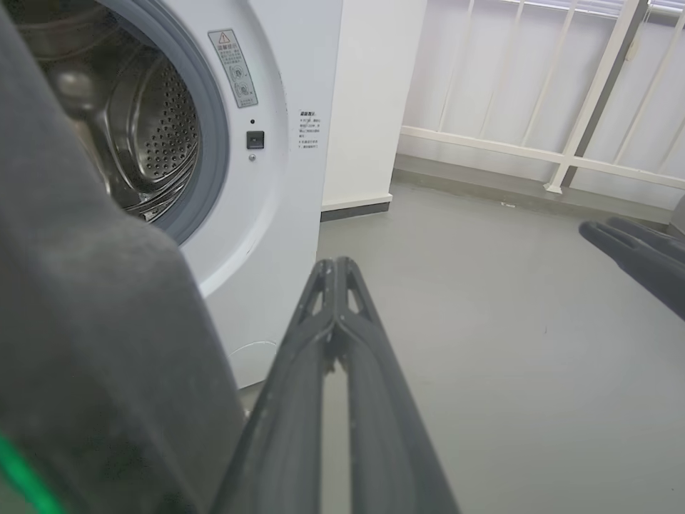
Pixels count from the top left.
Question: how far away is pixel 494,443 from the camera in this shot
[centimeters] Just the number.
Answer: 64.7

Question: Of pixel 586,308 and pixel 380,158, which lies nearer to the camera?
Answer: pixel 586,308

Question: Is the separation between pixel 659,482 and the camera under 40 centimeters? Write 1 for yes and 0 for no.
Answer: 0

Question: From this vantage point, how far off is pixel 439,280 in centimeters? Just the number.
Answer: 104.3

Question: Which sits closer to the camera, pixel 384,274 or pixel 673,197, in this frame?
Answer: pixel 384,274

